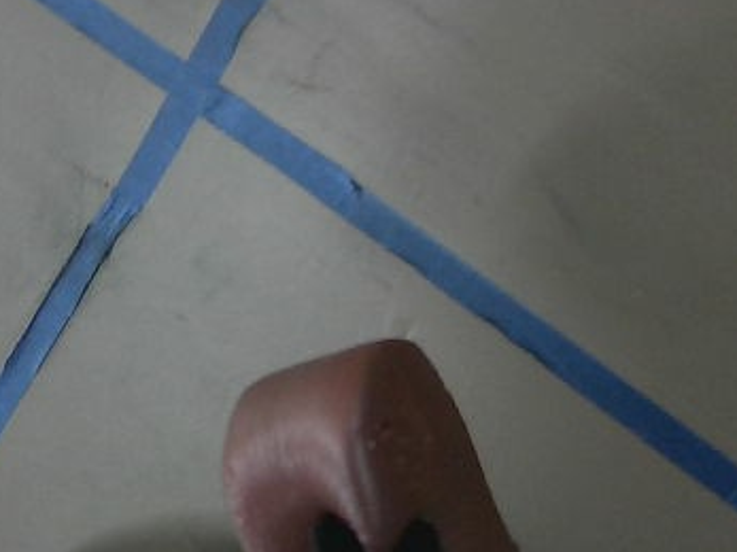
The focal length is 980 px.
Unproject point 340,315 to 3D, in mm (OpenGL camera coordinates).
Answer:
(-8, -11, -267)

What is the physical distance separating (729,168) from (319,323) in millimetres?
110

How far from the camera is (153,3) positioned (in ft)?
0.83

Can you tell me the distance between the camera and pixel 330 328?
0.27m

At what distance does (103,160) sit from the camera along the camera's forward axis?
26.9cm

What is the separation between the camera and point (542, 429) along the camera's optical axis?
26.4 centimetres

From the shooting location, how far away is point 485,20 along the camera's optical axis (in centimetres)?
23.6

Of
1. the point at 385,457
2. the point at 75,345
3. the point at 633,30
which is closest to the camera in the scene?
the point at 385,457

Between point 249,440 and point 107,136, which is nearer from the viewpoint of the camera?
point 249,440

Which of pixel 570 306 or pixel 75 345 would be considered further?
pixel 75 345

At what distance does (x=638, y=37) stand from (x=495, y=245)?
60 mm

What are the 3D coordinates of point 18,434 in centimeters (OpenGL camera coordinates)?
(-10.9, -5.0, -30.3)

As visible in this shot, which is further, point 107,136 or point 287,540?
point 107,136

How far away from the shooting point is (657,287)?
0.25 meters

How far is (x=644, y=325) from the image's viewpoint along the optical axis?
0.25 meters

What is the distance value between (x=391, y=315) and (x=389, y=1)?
0.268 ft

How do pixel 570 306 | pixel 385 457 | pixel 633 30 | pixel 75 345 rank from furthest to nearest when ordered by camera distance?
pixel 75 345 > pixel 570 306 > pixel 633 30 > pixel 385 457

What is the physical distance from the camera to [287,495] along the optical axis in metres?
0.15

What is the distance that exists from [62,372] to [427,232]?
121mm

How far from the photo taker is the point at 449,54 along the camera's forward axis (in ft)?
0.79

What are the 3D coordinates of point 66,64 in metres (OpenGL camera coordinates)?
(-0.083, 0.058, -0.263)

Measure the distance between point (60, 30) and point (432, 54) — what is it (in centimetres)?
10.2

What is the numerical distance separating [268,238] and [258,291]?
0.63 inches
